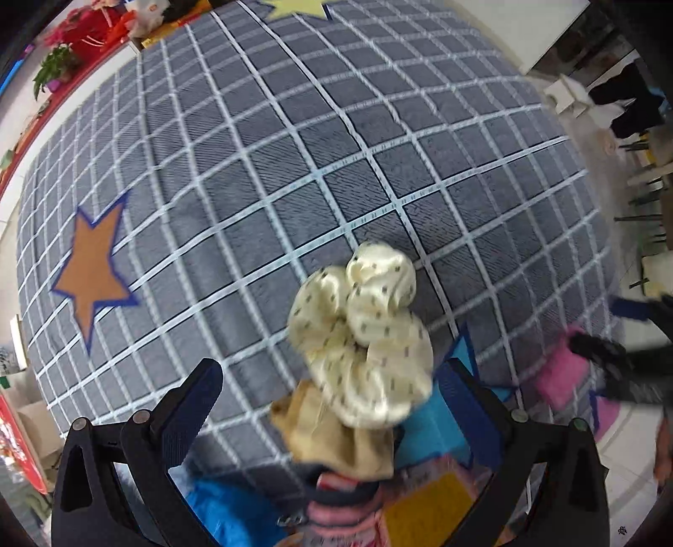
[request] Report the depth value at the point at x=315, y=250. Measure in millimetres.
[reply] 163
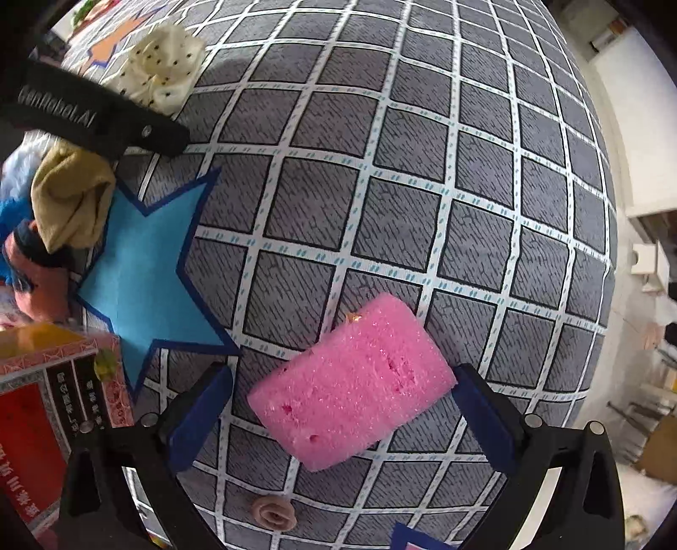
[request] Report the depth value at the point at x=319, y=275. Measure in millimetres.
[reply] 117
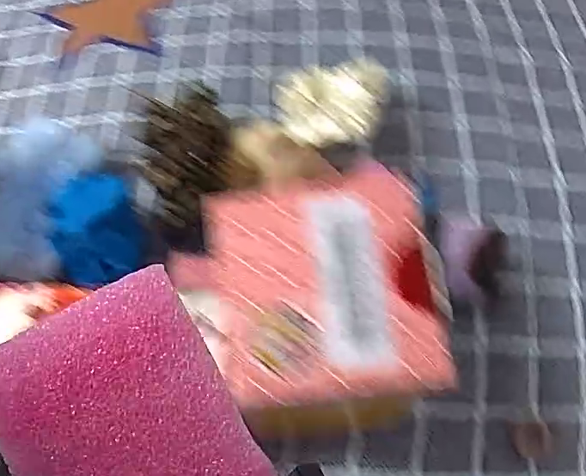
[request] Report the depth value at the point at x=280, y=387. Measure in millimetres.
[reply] 166
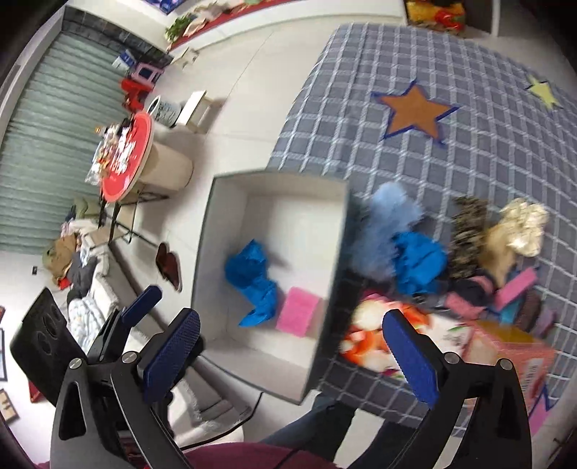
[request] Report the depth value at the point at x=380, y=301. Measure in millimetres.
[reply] 232
